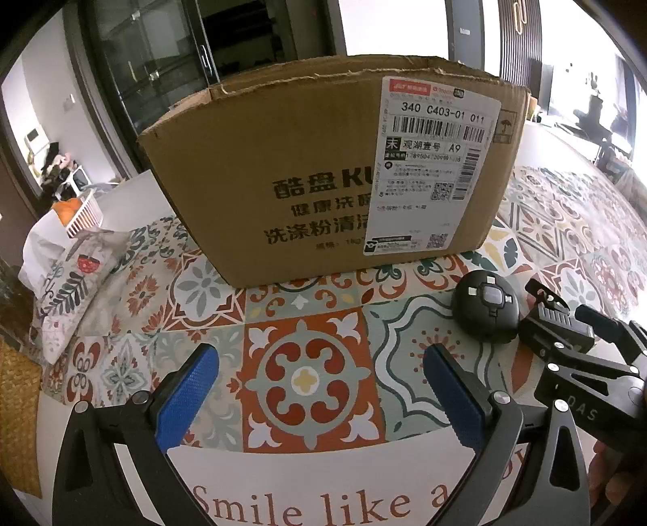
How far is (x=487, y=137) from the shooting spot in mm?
107

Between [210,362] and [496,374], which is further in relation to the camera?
[496,374]

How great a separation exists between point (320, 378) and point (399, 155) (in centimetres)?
14.7

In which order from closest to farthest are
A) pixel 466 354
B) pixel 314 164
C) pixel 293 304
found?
pixel 314 164 < pixel 466 354 < pixel 293 304

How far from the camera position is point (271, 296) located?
0.204m

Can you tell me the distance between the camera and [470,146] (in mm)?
114

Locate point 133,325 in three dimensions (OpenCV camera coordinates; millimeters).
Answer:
(-199, 53, 207)

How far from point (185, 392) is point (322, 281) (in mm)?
145

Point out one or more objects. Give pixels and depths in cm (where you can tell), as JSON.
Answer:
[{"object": "white basket", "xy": [83, 213]}, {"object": "folded patterned cloth", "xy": [73, 279]}, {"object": "brown cardboard box", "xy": [324, 170], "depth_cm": 12.7}]

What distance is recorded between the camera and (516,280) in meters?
0.174

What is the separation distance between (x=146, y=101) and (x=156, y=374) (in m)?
1.701

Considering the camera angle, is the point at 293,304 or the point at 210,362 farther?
the point at 293,304

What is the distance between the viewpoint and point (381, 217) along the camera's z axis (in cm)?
15.8

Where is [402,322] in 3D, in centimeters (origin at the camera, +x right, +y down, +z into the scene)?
(6.0, 3.4, 17.3)

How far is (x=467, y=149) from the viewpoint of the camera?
0.379ft

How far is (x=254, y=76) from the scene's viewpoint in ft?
0.587

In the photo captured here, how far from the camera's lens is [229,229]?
0.154 metres

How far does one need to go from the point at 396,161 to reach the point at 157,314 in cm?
24.7
